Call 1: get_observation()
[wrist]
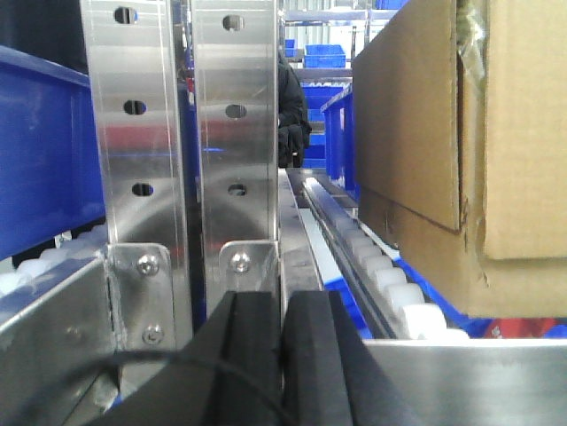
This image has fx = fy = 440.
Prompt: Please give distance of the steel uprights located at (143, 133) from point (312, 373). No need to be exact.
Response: roughly 21 centimetres

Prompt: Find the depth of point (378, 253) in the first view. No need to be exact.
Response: Maybe 39 centimetres.

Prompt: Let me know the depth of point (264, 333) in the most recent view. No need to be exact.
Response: Somewhere near 10 centimetres.

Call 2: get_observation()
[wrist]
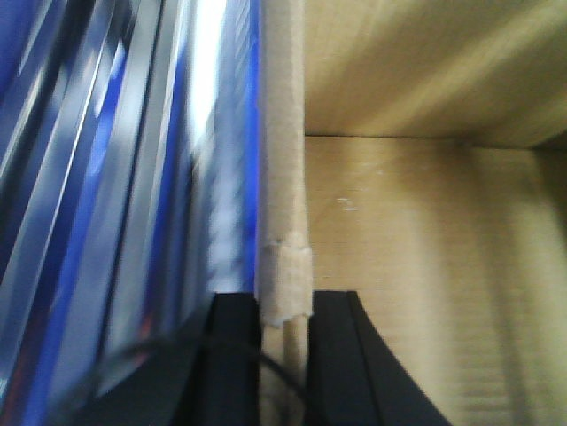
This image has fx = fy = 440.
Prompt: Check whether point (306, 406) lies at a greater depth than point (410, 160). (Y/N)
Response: N

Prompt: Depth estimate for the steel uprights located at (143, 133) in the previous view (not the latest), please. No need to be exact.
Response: It's 26 centimetres away.

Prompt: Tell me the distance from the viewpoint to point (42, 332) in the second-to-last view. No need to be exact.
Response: Its depth is about 22 centimetres.

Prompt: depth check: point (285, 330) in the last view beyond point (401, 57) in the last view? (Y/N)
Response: N

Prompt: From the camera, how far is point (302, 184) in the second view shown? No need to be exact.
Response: 10 centimetres, roughly.

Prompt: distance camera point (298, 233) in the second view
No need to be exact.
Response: 10 centimetres, roughly.

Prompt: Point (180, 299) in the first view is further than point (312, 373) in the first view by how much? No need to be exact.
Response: Close to 21 centimetres.

